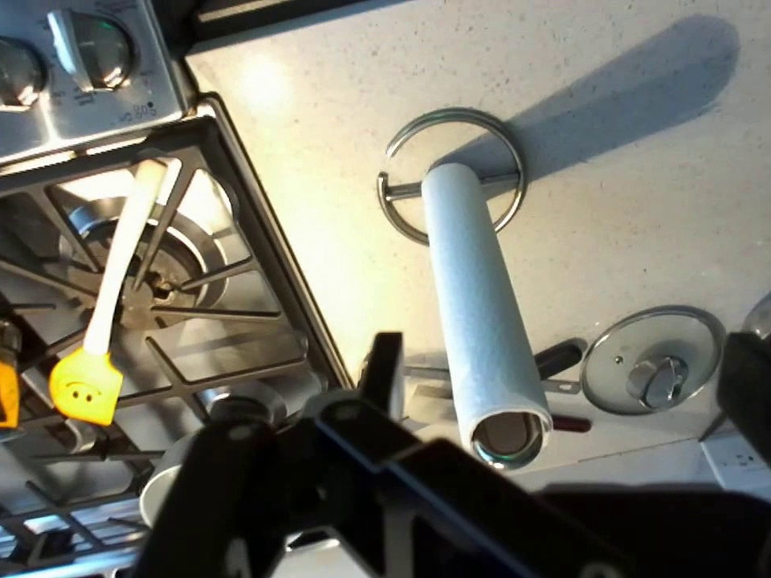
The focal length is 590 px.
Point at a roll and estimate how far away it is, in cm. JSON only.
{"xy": [503, 414], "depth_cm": 31.8}
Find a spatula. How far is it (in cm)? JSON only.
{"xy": [85, 384], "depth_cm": 57.8}
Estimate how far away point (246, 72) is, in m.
0.463
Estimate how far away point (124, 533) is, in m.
0.761
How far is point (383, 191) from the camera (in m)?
0.535
